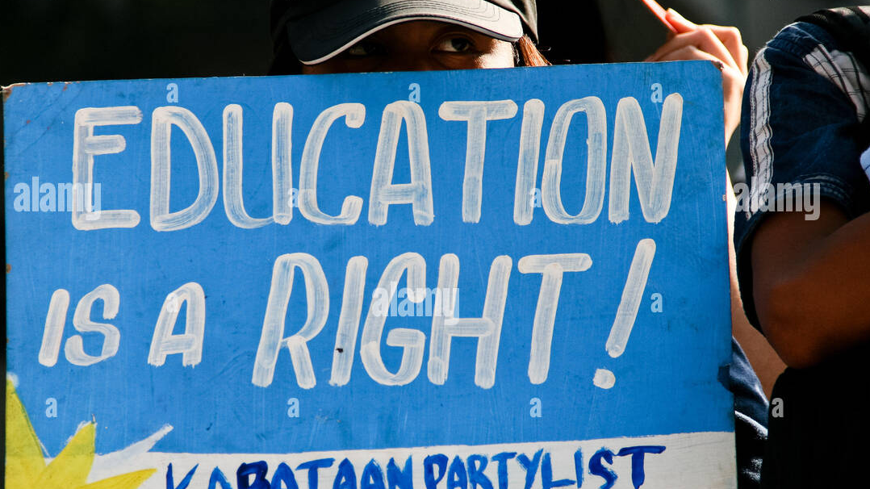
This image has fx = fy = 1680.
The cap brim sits 4.4 ft from the camera.
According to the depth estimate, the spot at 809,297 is 3.8 ft from the camera.
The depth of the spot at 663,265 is 4.2 ft.
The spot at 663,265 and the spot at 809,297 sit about 0.5 ft from each other.
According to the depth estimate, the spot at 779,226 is 3.9 ft from the camera.
